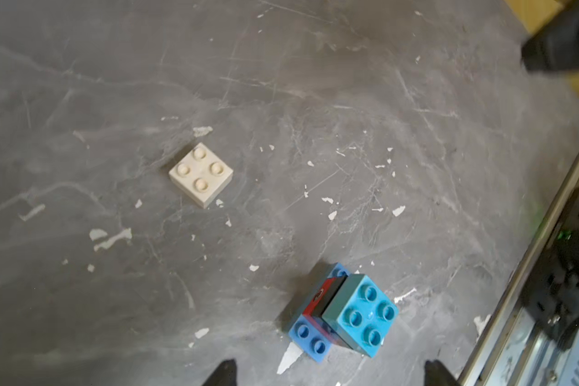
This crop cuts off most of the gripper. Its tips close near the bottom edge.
[INFO] gripper aim correction toward the white brick: 9.1 cm left, 0.7 cm up
[INFO] TCP to the white brick along tool axis: 14.4 cm
